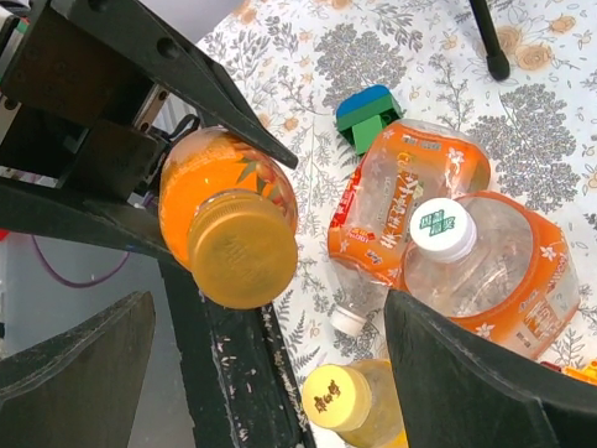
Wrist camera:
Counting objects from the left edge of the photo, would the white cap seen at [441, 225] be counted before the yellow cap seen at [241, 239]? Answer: no
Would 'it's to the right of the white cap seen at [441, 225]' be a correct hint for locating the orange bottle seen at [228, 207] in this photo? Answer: no
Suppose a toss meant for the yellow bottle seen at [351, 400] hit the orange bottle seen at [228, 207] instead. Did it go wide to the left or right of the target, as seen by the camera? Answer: left
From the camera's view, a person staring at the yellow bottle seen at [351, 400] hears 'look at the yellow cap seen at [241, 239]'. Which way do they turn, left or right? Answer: left
